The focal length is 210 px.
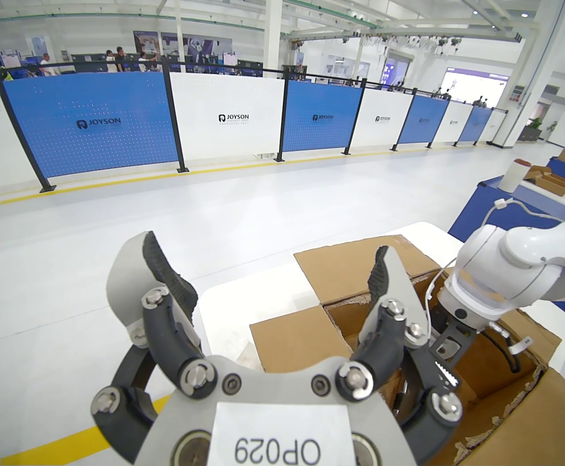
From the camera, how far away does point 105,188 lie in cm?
220.2

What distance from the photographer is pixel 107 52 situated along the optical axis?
3.84 meters

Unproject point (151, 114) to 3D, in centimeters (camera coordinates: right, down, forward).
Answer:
(-130.5, -130.5, 216.3)

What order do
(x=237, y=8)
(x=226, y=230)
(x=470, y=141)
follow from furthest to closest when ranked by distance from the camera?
1. (x=470, y=141)
2. (x=237, y=8)
3. (x=226, y=230)

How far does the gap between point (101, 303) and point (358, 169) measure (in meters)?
3.37

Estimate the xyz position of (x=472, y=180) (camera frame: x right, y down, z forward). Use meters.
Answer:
(3.253, -0.941, 3.298)

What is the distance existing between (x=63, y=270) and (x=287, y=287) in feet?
5.35

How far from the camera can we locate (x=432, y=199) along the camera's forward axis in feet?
8.57

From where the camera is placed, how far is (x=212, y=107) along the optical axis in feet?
7.87

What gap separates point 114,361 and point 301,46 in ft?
25.67

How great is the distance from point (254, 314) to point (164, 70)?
2634mm

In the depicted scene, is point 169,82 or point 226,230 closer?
point 226,230

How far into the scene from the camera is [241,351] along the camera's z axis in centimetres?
42.4

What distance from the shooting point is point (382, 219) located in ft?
6.97

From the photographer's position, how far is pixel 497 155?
15.802 feet

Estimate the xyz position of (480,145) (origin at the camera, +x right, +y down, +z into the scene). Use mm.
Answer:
(5721, -2553, 5450)

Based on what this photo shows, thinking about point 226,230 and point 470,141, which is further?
point 470,141

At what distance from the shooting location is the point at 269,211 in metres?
2.06

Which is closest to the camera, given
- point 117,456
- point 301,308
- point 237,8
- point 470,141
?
point 301,308

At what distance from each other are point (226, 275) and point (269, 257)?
0.34 metres

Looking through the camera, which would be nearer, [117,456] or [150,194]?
[117,456]

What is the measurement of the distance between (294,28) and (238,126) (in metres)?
5.53

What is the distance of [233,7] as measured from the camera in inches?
169.07
